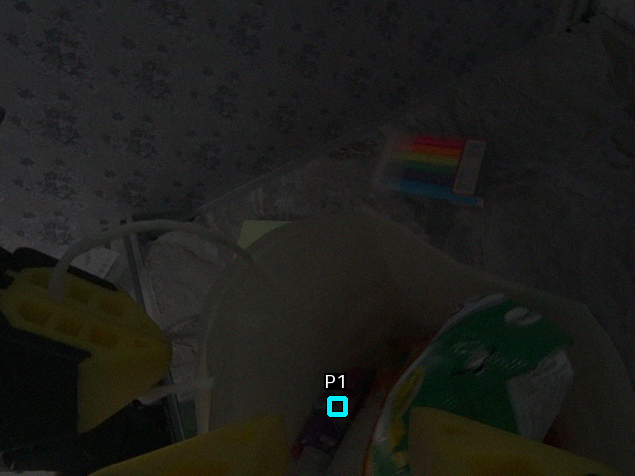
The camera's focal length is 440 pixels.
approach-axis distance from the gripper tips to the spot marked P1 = 175 mm
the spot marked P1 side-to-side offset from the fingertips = Left by 5 mm
